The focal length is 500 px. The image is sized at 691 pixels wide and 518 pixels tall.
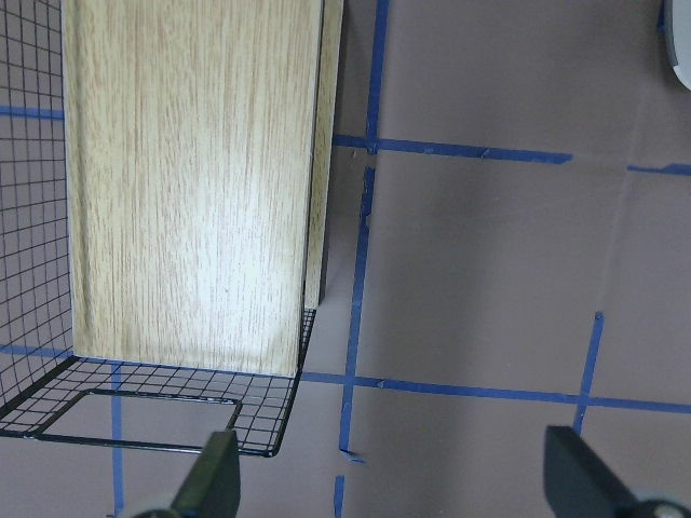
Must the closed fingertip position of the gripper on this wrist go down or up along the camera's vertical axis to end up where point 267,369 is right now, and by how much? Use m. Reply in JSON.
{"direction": "down", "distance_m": 0.027}

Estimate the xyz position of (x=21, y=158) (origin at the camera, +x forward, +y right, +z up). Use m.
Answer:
(0.472, -0.312, 0.095)

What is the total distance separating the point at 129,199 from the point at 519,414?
0.426 metres

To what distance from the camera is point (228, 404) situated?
476 mm

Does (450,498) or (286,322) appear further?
(450,498)

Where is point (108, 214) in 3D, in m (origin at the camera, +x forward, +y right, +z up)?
(0.330, -0.160, 0.029)

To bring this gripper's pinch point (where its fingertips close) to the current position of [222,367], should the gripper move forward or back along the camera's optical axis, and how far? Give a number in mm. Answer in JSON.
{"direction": "forward", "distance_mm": 203}

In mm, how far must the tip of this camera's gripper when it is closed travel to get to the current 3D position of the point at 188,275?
212

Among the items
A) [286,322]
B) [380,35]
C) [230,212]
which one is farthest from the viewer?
[380,35]

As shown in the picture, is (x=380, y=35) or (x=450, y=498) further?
(x=450, y=498)

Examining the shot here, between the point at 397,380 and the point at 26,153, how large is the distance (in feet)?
1.386

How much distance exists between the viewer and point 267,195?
33.7 centimetres

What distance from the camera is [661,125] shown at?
450 millimetres

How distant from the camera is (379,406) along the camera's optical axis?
1.707 feet

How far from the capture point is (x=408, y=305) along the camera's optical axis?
1.624ft

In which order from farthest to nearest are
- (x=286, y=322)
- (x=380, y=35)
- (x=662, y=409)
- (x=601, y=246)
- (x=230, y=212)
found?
(x=662, y=409) > (x=601, y=246) > (x=380, y=35) > (x=286, y=322) > (x=230, y=212)

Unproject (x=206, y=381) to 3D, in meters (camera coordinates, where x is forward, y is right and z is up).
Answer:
(0.514, -0.148, -0.127)

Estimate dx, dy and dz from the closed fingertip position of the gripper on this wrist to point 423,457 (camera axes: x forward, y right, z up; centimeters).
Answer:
(37.2, 6.7, -15.4)

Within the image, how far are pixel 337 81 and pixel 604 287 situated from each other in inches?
12.61

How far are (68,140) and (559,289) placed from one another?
0.434 metres

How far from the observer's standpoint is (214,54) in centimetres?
29.4

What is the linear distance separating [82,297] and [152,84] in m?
0.160

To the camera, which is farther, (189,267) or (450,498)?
(450,498)

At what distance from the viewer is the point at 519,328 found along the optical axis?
49.8 cm

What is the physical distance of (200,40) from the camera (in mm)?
290

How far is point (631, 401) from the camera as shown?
20.20 inches

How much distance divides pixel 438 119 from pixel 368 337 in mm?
221
